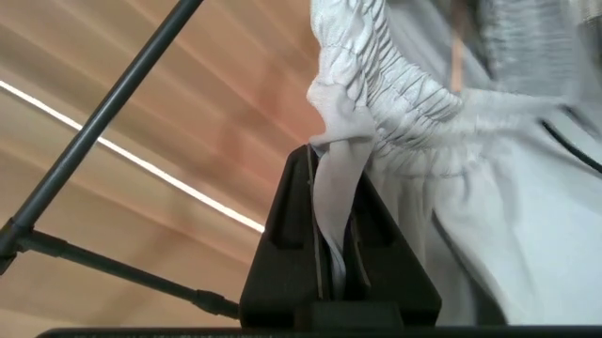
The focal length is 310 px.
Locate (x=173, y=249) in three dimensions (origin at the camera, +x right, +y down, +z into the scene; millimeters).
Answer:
(-310, 199, 757)

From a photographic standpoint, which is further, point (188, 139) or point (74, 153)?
point (188, 139)

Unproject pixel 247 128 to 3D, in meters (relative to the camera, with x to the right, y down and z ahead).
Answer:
(-0.125, -0.103, 0.760)

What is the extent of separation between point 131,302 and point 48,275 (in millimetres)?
186

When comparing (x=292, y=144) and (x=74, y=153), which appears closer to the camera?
(x=74, y=153)

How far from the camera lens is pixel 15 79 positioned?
1.723 ft

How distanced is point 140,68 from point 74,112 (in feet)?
1.272

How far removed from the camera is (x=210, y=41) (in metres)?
0.677

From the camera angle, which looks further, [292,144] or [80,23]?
[292,144]

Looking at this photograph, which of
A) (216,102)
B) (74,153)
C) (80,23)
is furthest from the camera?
(216,102)

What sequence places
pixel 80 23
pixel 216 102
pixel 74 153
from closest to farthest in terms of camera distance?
pixel 74 153, pixel 80 23, pixel 216 102

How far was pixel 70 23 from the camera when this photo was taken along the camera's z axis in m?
0.546

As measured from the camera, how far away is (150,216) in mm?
717

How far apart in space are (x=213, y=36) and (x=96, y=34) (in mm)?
226

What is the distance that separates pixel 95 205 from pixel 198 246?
25.6 cm

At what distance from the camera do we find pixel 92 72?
57.5 cm

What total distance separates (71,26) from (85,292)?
0.554m

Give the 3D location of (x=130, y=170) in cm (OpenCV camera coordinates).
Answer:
(-37.6, 0.2, 68.0)

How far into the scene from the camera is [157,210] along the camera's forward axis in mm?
725

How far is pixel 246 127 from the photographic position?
758 millimetres

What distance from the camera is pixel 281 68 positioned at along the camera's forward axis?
76.7 cm

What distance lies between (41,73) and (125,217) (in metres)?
0.324

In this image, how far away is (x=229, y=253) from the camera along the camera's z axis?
0.846 m
